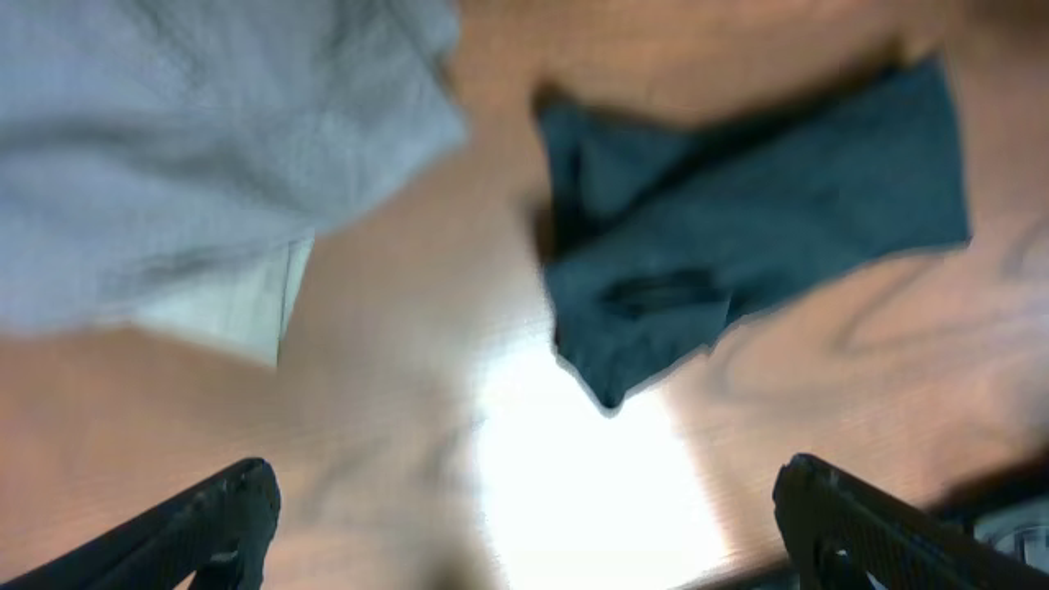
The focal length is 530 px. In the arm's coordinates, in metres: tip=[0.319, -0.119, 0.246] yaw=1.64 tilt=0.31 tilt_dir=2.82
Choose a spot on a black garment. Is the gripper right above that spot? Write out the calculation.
Black garment: at (715, 218)
Spot straight below the gripper: (479, 280)
Gap right in the picture ≈ 0.132 m
Gap up in the picture ≈ 0.043 m
Picture right, in the arm's axes = (cos(yaw), sin(yaw)) = (cos(1.64), sin(1.64)) = (-0.069, 0.998)
Picture up, in the arm's axes = (-sin(yaw), cos(yaw)) = (-0.998, -0.069)
Move = gap right × picture right + gap up × picture up = 0.132 × (-0.069, 0.998) + 0.043 × (-0.998, -0.069) = (-0.052, 0.129) m
Target = tip + move = (0.319, -0.119) + (-0.052, 0.129) = (0.267, 0.010) m
Length of the move = √((-0.052)² + 0.129²) = 0.139 m
Lined up (within 0.02 m)? 0.139 ≥ 0.02, so no
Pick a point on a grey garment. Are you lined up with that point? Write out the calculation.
Grey garment: at (220, 122)
Spot straight below the gripper: (479, 280)
Gap right in the picture ≈ -0.120 m
Gap up in the picture ≈ 0.085 m
Picture right, in the arm's axes = (cos(yaw), sin(yaw)) = (cos(1.64), sin(1.64)) = (-0.069, 0.998)
Picture up, in the arm's axes = (-sin(yaw), cos(yaw)) = (-0.998, -0.069)
Move = gap right × picture right + gap up × picture up = -0.120 × (-0.069, 0.998) + 0.085 × (-0.998, -0.069) = (-0.077, -0.126) m
Target = tip + move = (0.319, -0.119) + (-0.077, -0.126) = (0.242, -0.245) m
Length of the move = √((-0.077)² + (-0.126)²) = 0.148 m
Lined up (within 0.02 m)? 0.148 ≥ 0.02, so no
